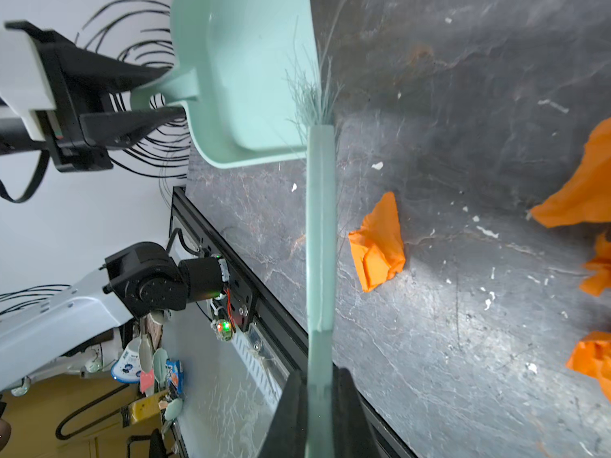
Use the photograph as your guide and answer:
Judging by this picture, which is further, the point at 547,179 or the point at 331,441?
the point at 547,179

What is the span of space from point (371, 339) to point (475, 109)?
189 mm

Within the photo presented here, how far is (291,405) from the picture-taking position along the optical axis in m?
0.074

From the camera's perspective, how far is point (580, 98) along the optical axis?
13.7cm

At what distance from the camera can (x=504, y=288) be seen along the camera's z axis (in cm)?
16.5

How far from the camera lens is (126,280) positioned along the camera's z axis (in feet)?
1.125

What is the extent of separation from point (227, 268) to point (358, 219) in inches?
10.15

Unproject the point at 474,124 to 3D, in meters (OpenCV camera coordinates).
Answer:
(0.112, -0.065, 0.176)

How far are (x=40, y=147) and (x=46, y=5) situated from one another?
389 millimetres

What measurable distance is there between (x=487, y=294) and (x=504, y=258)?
2.5 centimetres

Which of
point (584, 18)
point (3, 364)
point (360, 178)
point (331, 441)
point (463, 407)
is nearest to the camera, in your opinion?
point (331, 441)

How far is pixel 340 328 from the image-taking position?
27.2 cm

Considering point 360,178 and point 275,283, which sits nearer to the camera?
point 360,178

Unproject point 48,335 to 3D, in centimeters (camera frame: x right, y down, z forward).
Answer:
(-29.1, 11.4, 32.2)

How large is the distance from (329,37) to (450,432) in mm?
339

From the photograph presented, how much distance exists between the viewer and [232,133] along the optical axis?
0.255m

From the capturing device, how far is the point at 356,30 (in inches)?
9.78

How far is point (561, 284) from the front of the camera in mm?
144

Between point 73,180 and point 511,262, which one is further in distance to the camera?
point 73,180

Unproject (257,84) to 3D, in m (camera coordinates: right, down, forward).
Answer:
(-0.037, -0.106, 0.215)

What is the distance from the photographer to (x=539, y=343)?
15.2 centimetres

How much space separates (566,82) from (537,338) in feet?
0.443

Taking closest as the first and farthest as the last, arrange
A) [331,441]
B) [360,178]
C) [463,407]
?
1. [331,441]
2. [463,407]
3. [360,178]
